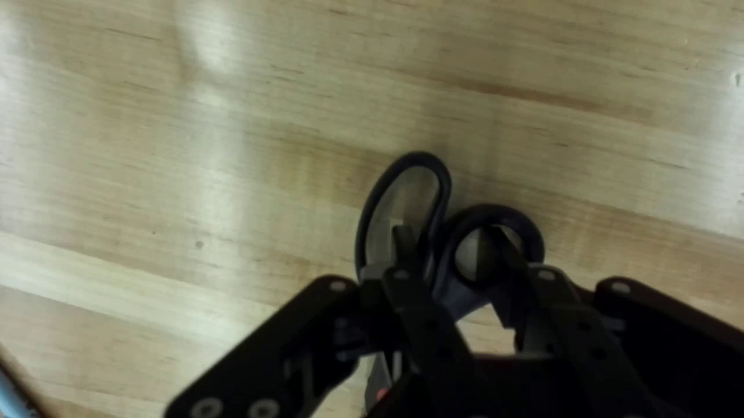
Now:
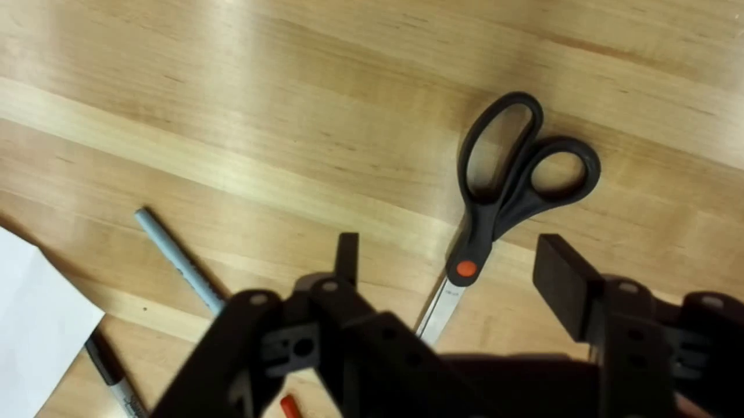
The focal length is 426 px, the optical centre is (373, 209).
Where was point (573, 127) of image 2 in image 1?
[507, 194]
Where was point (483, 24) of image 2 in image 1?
[370, 68]
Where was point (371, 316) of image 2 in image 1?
on the gripper
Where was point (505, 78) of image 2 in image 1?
[408, 135]
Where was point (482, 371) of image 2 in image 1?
on the gripper
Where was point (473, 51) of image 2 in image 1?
[362, 103]
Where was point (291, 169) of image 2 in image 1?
[147, 265]
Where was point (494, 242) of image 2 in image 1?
hidden
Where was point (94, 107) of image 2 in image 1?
out of view
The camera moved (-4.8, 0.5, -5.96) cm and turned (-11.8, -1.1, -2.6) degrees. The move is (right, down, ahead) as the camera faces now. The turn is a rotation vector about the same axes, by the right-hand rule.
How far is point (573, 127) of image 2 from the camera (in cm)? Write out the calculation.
Same point in image 1: (507, 194)
Lens distortion: small
Corrected for the turn = (507, 194) rotated by (11.8, 1.1, 2.6) degrees = (523, 110)
Disparity in x = 523 - 573 = -50 px
Pixels from centre = 523 - 373 = 150 px
Depth = (focal length * move right - pixels from centre * move ahead) / disparity = (426 * (-4.8) - 150 * (-5.96)) / (-50) = (-2044.8 - (-894)) / (-50) = -1150.8 / (-50) = 23.0 cm
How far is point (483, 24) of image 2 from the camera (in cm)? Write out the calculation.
Same point in image 1: (370, 68)
Lens distortion: small
Corrected for the turn = (370, 68) rotated by (11.8, 1.1, 2.6) degrees = (387, -38)
Disparity in x = 387 - 483 = -96 px
Pixels from centre = 387 - 373 = 14 px
Depth = (focal length * move right - pixels from centre * move ahead) / disparity = (426 * (-4.8) - 14 * (-5.96)) / (-96) = (-2044.8 - (-83.44)) / (-96) = -1961.36 / (-96) = 20.4 cm
